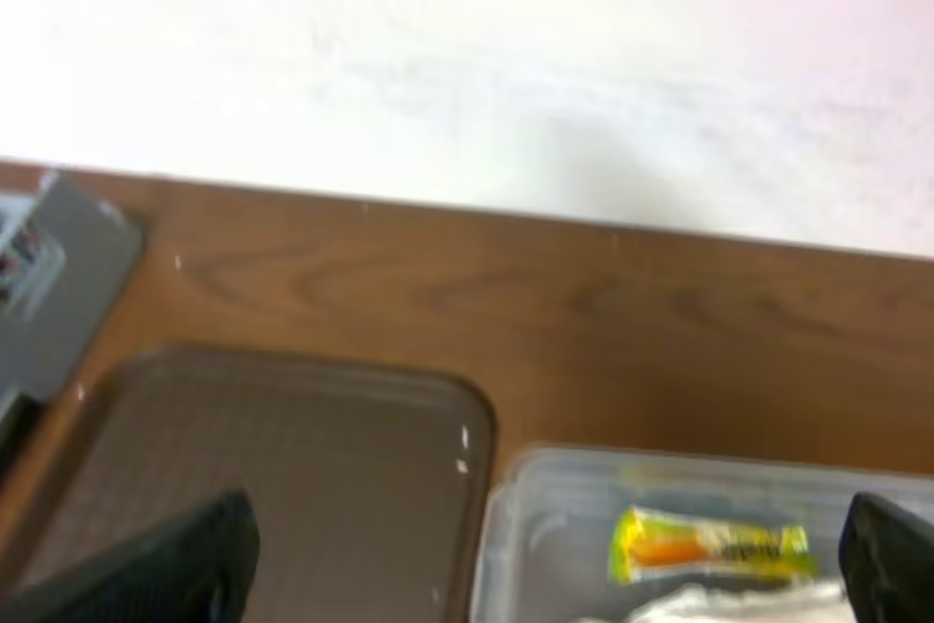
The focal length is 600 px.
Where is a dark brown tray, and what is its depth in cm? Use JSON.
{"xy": [353, 441], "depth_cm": 43.9}
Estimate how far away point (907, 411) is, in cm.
48.1
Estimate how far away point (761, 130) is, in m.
0.47
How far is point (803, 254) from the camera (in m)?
0.56
